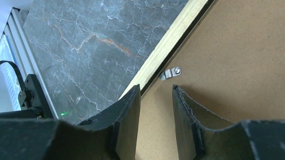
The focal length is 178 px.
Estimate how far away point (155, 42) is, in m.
0.184
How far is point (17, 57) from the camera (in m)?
0.392
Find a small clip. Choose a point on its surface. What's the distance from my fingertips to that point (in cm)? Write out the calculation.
Where the fingertips would meet: pixel (156, 88), depth ≈ 15.0 cm
Small clip: pixel (172, 71), depth ≈ 15.9 cm
Forward = object depth − fingertip depth = 15.9 − 15.0 = 0.9 cm
Right of the fingertips ≈ 1.4 cm
Down from the fingertips ≈ -1.4 cm
Distance = √(forward² + right² + down²) = √(0.9² + 1.4² + (-1.4)²) = 2.2 cm
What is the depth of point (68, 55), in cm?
27.6
